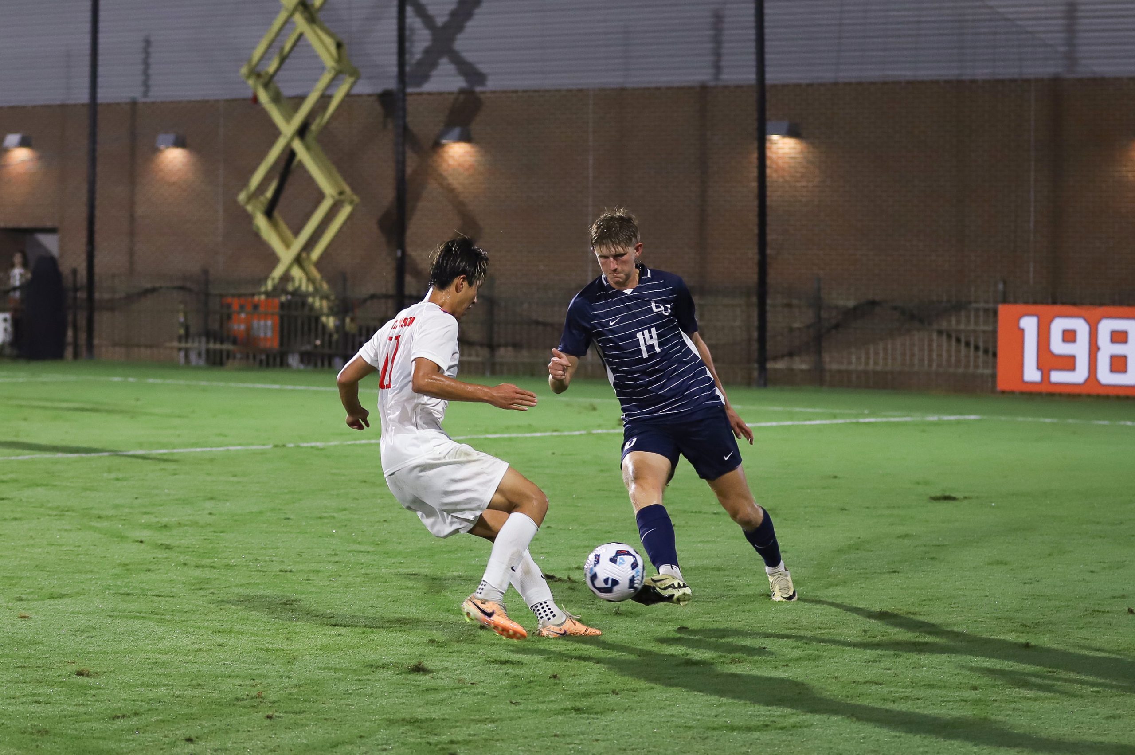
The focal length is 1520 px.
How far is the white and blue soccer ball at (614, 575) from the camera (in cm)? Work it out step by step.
Opposite edges: (583, 571), (644, 571)
True span ≈ 27.0 cm
Span in the image = 644 − 583 = 61 px
Distance = focal length × true span ÷ span in the image = 1520 × 27.0 ÷ 61 = 672.8 cm
